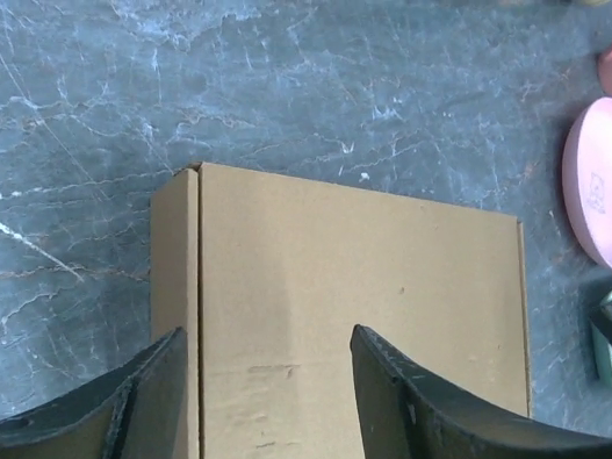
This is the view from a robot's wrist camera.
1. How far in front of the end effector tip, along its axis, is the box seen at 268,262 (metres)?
0.063 metres forward.
